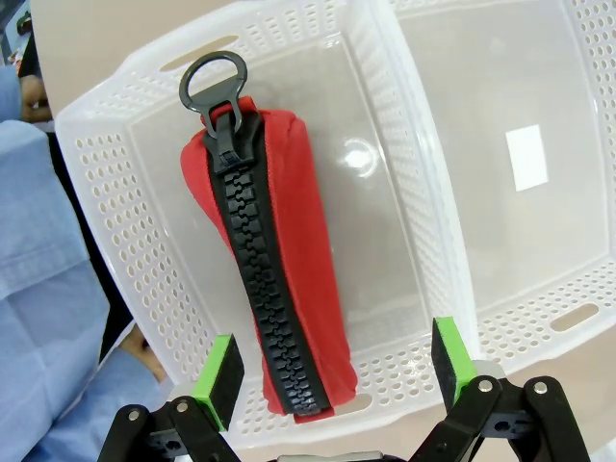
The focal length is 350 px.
Operator: I'd like the distance from the camera to the pouch @ (308, 279). Give it in meters. Answer in JSON.
Robot: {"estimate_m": 0.199}
Operator: what depth is the basket @ (116, 221) at
Give it in meters. Answer in JSON.
Robot: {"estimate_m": 0.216}
Operator: Report the depth value at pixel (515, 417). Give it in meters. Answer in JSON.
Robot: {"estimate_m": 0.080}
Operator: Which is nearer to the camera, would you say: pixel (479, 227) or pixel (226, 350)? Answer in JSON.
Robot: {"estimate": "pixel (226, 350)"}
Operator: How far does pixel (334, 130) lie from the point of view of this shot (meters)? Answer in JSON.
Robot: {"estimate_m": 0.248}
Operator: Assess if pixel (360, 438) is at a larger distance from the camera than pixel (378, 152). Answer in JSON.
Robot: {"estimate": true}
Operator: Check whether the distance from the camera to pixel (485, 126) exceeds 0.47 m. Answer in JSON.
Robot: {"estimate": false}
